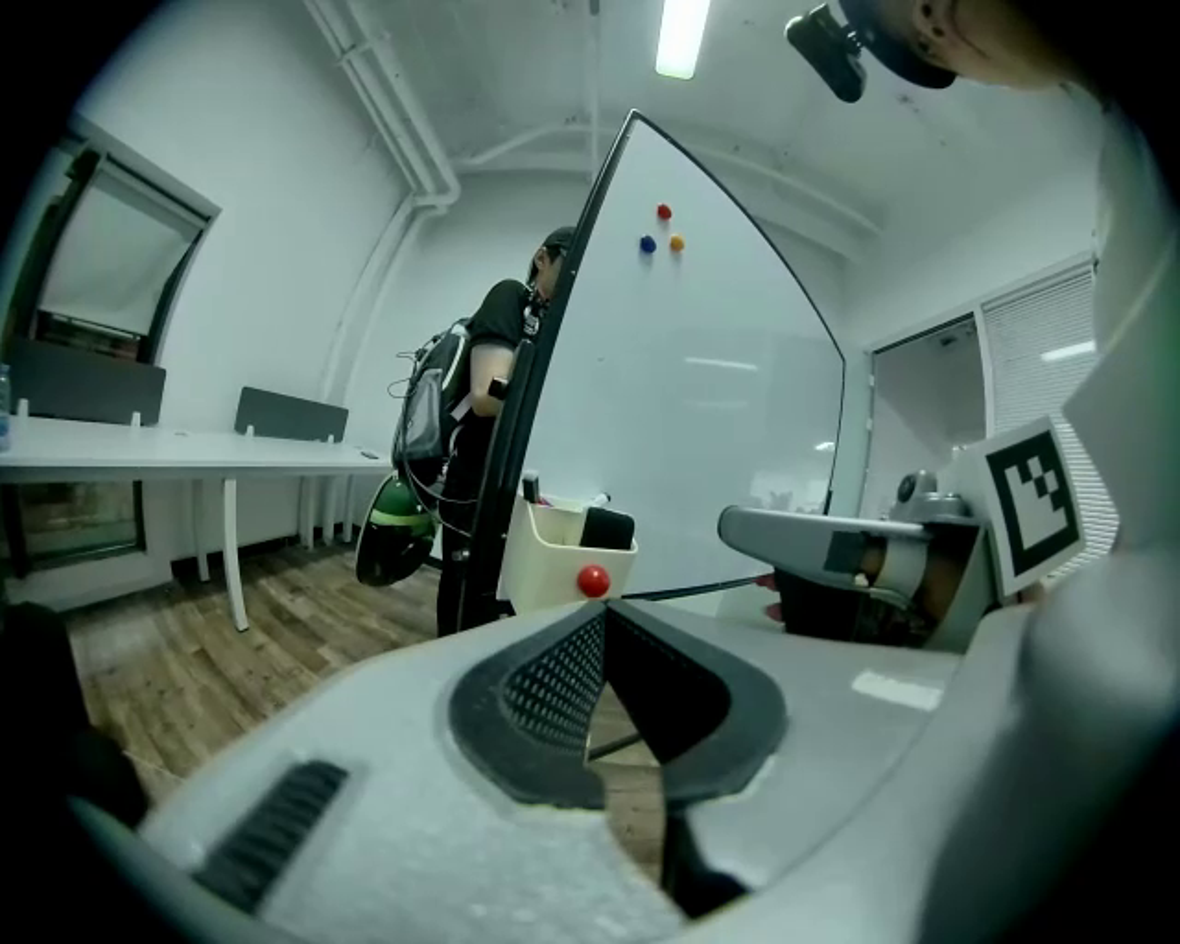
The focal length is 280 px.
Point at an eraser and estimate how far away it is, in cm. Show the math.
Pixel: (607, 530)
Edge pixels: (584, 526), (632, 530)
Apparent size = sqrt((632 - 584)**2 + (530 - 526)**2) = 48 px
Actual size ~ 5.2 cm
Depth = focal length * actual size / apparent size = 280 * 5.2 / 48 = 30.3 cm
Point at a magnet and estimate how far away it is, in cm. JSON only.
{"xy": [590, 581], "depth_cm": 24.3}
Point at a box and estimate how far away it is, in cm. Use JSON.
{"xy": [539, 559], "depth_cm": 23.8}
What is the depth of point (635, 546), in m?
0.29
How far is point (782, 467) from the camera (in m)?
0.65
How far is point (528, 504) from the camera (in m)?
0.27
